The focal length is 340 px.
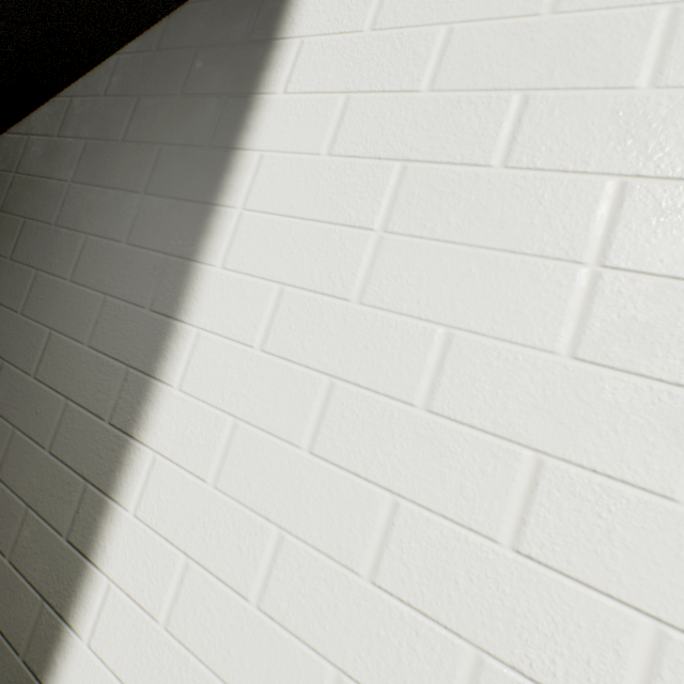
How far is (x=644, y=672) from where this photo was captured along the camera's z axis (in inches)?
19.1

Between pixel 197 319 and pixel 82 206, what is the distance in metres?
0.70

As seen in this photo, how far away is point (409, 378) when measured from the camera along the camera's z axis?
2.20ft

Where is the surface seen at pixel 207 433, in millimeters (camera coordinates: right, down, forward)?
(-324, 221, 826)

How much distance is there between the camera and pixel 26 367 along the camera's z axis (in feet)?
3.73

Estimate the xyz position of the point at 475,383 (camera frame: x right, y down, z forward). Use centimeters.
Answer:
(24, 8, 63)

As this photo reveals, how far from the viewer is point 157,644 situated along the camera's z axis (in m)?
0.78

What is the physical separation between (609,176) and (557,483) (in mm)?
538

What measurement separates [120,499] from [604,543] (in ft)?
3.45

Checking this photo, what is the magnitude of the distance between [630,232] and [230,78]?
109 cm

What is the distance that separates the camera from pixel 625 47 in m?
0.63

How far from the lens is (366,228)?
30.0 inches

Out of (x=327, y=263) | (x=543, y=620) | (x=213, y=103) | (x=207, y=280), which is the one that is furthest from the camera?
(x=213, y=103)

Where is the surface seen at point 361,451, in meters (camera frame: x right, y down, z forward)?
(0.04, 0.22, 0.68)

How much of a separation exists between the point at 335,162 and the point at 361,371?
506mm

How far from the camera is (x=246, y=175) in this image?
36.2 inches

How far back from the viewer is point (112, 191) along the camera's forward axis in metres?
1.12

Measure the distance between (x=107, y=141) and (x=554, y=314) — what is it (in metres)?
1.47

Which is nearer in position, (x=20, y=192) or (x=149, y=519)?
(x=149, y=519)

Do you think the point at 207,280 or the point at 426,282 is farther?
the point at 207,280

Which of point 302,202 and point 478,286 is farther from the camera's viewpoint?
point 302,202

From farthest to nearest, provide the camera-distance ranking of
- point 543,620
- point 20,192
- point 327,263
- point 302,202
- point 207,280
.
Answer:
point 20,192 > point 207,280 > point 302,202 > point 327,263 > point 543,620

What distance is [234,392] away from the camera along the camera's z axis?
2.68 ft
